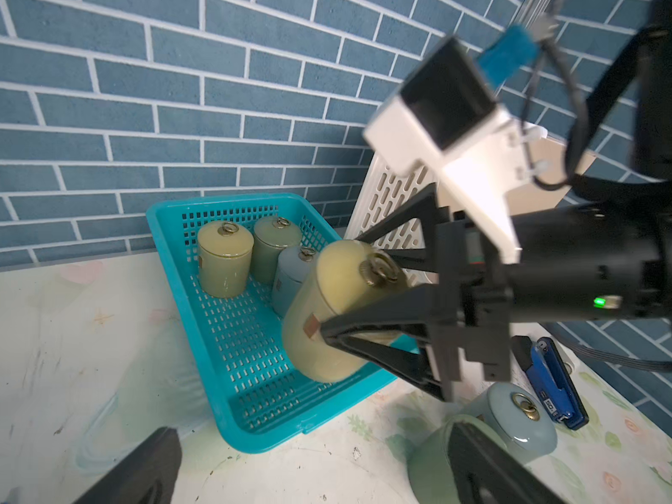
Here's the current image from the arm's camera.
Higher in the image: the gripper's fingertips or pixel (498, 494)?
The gripper's fingertips.
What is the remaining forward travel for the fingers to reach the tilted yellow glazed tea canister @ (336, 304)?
About 8.1 centimeters.
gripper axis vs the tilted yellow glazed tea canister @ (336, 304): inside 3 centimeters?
Yes.
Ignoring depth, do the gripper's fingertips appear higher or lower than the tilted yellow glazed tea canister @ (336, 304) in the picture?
Lower.
